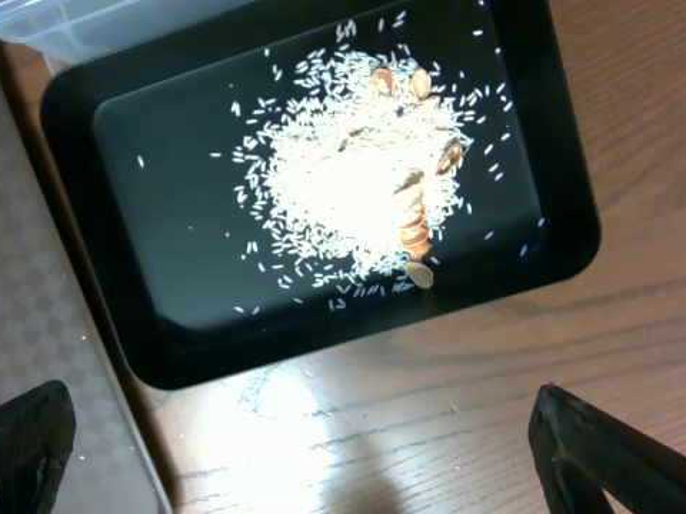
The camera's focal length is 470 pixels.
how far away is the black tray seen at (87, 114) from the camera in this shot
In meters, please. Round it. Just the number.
0.27
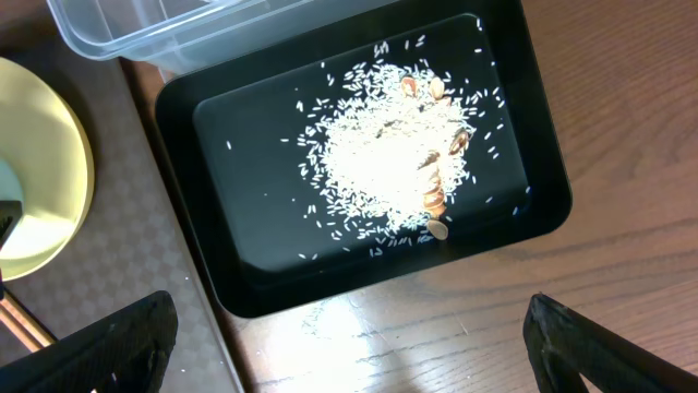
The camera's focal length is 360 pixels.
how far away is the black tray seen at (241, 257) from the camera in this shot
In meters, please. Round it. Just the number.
0.30
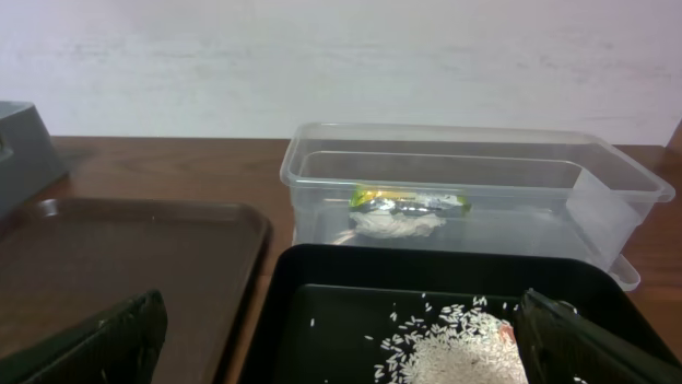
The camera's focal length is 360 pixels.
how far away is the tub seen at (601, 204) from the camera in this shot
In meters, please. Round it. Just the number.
0.29
